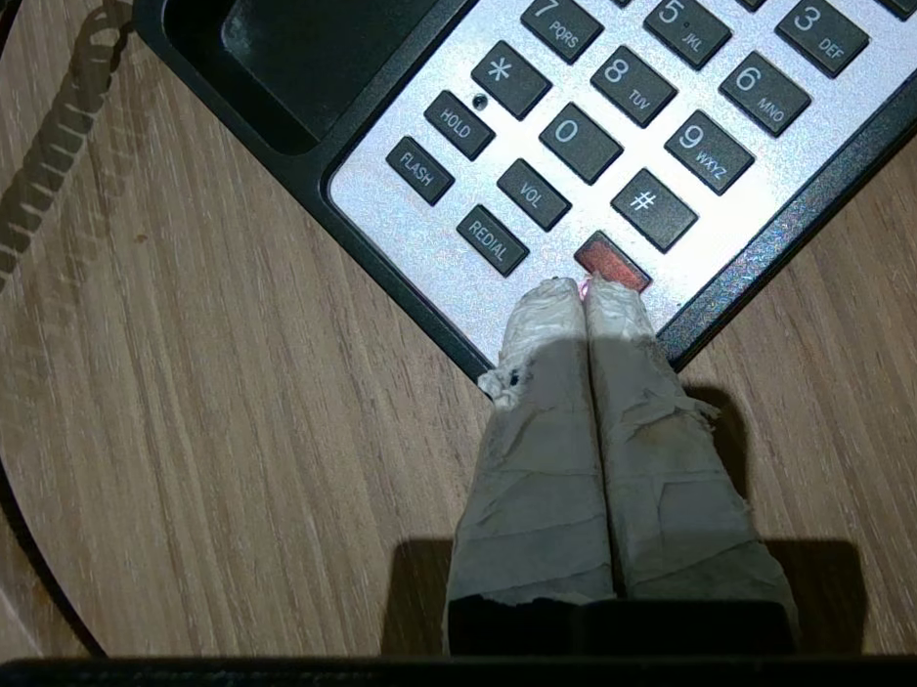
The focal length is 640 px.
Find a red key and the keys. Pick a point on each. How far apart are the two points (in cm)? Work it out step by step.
Red key: pixel (615, 262), depth: about 12.5 cm
Keys: pixel (617, 94), depth: about 12.5 cm
Offset in the image plane: about 3.3 cm
Depth offset = 12.5 - 12.5 = 0.0 cm
Straight-line distance = sqrt(offset in the image plane^2 + depth offset^2) = sqrt(3.3^2 + 0.0^2) = 3.3 cm
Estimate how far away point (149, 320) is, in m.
0.174
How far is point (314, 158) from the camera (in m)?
0.139
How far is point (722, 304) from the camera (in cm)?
12.2
